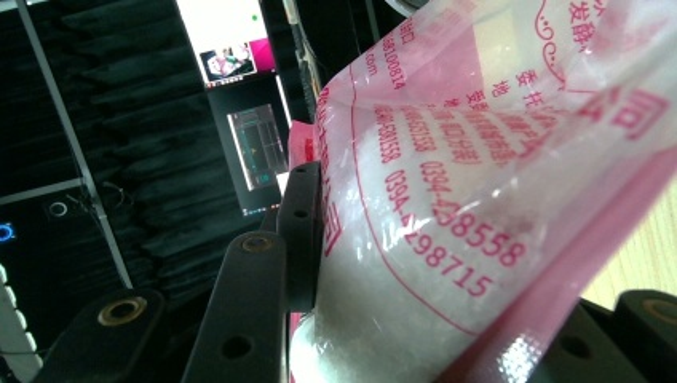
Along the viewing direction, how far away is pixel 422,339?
Estimated at 6.6 centimeters.
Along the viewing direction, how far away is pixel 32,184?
Estimated at 248.9 centimeters.
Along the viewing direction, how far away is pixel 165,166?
Estimated at 251.2 centimeters.
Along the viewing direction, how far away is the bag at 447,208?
Estimated at 6.5 centimeters.
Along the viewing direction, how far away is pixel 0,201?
Estimated at 248.8 centimeters.
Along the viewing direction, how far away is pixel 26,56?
Estimated at 235.4 centimeters.
